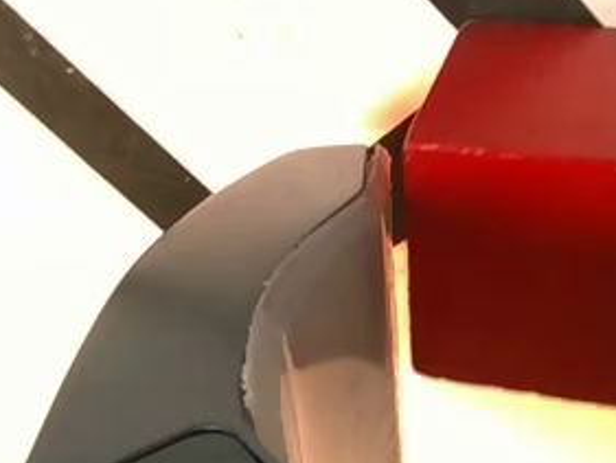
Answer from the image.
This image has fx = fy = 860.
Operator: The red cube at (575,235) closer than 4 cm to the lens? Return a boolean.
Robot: false
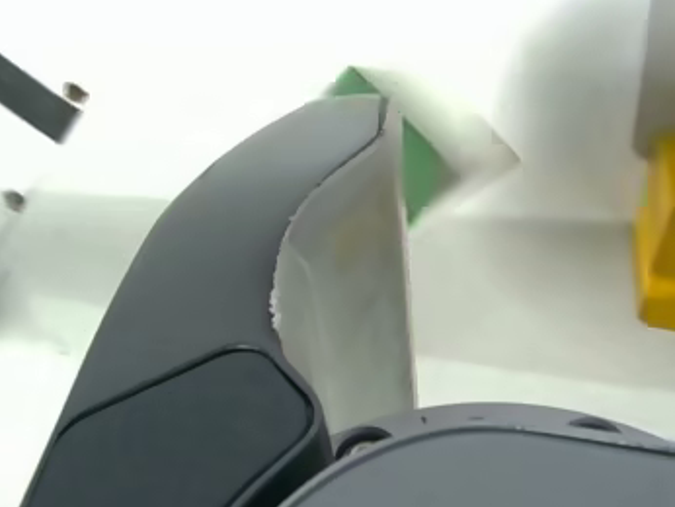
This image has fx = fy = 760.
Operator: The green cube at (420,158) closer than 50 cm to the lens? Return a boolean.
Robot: true
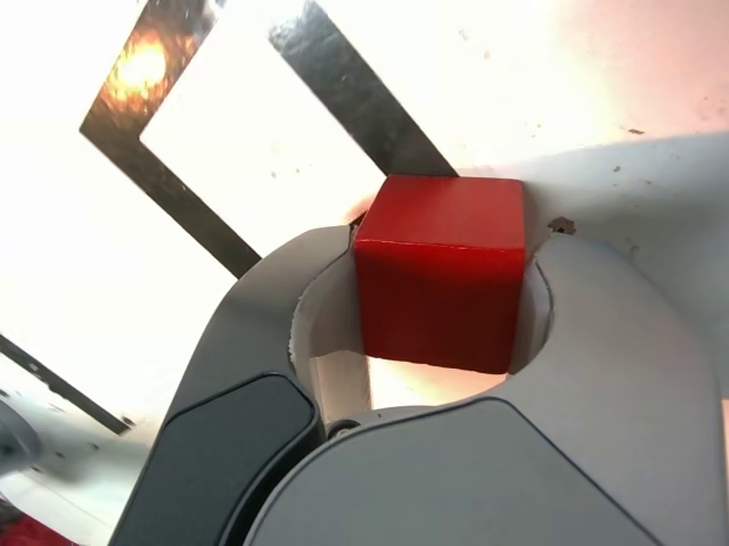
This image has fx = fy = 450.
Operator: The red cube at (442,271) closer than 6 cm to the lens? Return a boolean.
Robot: false
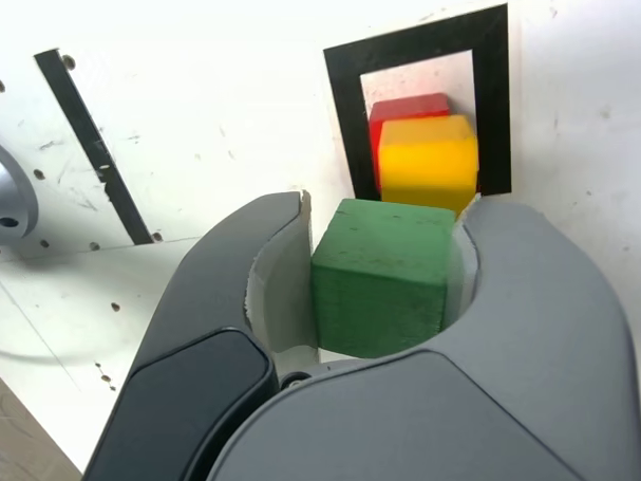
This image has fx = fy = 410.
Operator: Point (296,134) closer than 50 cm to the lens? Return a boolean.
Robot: true
